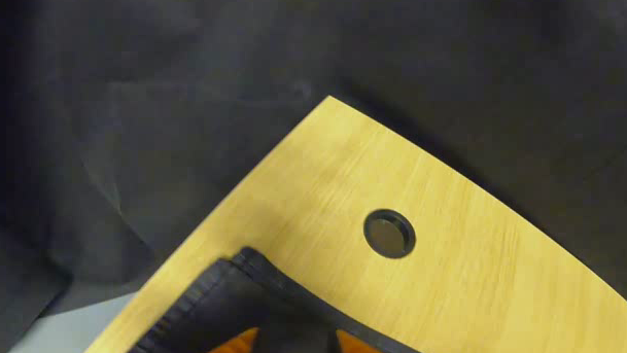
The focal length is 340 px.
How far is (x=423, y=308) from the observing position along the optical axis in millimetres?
245

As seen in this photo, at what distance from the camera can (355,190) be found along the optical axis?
11.89 inches

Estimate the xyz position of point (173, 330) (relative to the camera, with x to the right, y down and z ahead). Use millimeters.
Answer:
(-90, 111, 176)

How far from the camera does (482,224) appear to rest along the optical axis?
0.321m

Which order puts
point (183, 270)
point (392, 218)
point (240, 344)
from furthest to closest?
1. point (392, 218)
2. point (183, 270)
3. point (240, 344)

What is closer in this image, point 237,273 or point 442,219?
point 237,273

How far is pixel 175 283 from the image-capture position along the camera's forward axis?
20.2 centimetres

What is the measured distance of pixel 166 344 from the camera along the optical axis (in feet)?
0.553

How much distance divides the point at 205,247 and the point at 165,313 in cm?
6.4

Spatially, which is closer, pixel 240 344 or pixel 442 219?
pixel 240 344

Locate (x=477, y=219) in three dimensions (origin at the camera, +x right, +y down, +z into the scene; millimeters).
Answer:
(178, 51, 323)

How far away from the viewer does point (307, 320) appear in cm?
21.0

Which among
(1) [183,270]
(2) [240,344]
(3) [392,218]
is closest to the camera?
(2) [240,344]

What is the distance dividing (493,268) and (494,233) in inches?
1.91

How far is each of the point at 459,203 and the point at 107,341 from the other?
0.351m

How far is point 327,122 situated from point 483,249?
224 mm

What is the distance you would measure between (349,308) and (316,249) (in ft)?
0.193

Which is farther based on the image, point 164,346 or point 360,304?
point 360,304

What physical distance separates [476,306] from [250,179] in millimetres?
246

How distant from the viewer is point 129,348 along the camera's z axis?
0.520 feet

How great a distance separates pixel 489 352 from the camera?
23.0 cm

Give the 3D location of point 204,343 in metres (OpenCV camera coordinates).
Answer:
(-0.070, 0.121, 0.178)

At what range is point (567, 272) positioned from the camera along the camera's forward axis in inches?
12.43
